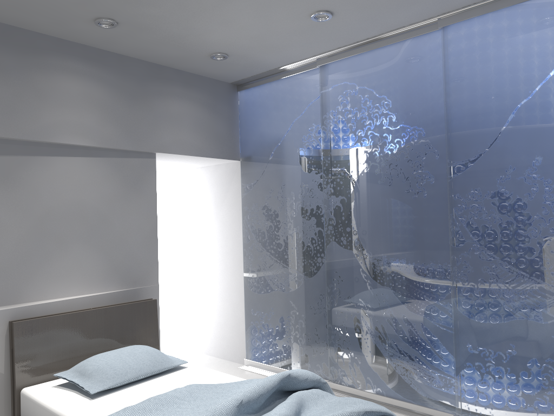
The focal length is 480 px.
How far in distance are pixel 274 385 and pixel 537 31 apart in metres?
2.53

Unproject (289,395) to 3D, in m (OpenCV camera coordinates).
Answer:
(0.07, 1.02, 2.60)

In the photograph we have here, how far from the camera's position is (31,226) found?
10.8 feet

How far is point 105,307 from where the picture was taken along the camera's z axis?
3.42 m

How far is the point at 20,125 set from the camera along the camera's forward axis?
3.20m

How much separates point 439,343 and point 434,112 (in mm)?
1588

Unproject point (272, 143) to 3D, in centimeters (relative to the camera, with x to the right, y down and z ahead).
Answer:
(-4, -59, 440)

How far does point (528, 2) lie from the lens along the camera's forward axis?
288 centimetres

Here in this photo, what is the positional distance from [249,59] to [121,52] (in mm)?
1013

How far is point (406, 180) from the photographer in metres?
3.45

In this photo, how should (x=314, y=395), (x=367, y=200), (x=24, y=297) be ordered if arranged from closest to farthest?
(x=314, y=395)
(x=24, y=297)
(x=367, y=200)

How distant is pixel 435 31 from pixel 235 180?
2.31m

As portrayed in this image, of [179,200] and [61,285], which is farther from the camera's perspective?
[179,200]

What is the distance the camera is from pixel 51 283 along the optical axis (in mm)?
3367

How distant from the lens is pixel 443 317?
327 centimetres

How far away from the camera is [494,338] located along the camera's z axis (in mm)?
3017

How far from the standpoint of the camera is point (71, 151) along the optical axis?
3508 millimetres

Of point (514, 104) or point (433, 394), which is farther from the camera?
point (433, 394)

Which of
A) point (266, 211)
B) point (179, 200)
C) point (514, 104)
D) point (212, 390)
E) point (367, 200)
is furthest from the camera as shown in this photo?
point (179, 200)

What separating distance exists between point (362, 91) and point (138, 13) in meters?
1.71

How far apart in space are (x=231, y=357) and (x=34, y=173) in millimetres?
2607

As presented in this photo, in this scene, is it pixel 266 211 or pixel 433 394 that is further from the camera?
pixel 266 211

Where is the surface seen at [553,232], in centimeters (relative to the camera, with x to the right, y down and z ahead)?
(161, 14, 279)
